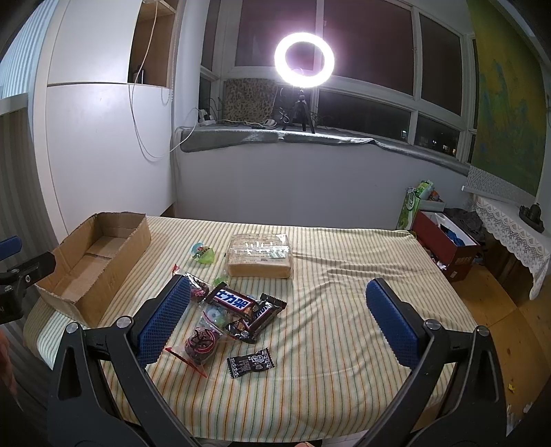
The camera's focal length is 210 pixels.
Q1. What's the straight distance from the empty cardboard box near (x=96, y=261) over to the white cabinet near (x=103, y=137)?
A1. 32.1 cm

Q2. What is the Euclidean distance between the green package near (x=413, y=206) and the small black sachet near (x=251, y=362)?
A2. 93.8 cm

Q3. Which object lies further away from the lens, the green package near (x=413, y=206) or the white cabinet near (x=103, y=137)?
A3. the green package

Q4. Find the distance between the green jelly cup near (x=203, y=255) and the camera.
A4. 35.9 cm

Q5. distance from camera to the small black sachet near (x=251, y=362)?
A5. 19.5 cm

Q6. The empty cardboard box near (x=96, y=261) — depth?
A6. 30.4 cm

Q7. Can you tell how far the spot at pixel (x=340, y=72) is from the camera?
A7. 125.8 cm

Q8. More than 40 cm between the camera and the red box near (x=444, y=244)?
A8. yes

